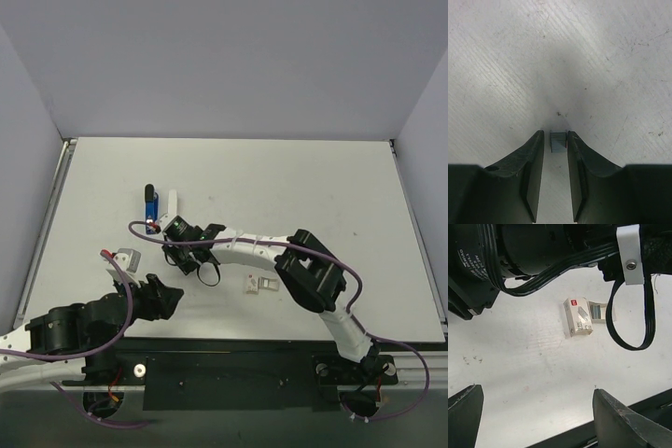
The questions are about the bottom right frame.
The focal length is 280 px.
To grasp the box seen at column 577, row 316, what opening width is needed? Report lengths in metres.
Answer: 0.033 metres
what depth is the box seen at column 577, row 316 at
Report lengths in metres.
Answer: 0.392 metres
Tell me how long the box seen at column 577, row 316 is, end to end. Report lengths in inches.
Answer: 2.0 inches
